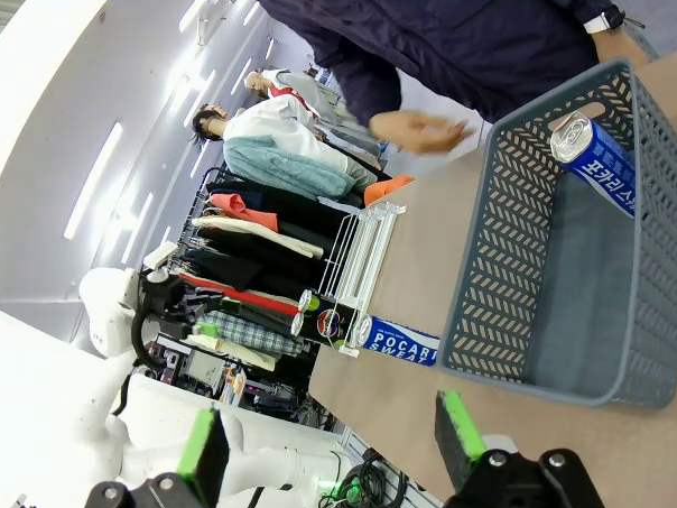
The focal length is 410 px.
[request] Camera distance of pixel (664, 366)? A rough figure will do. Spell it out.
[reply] Twenty-six centimetres.
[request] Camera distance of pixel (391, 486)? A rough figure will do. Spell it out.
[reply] Eighty centimetres.
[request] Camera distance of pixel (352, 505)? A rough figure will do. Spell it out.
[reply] Eighty-four centimetres.
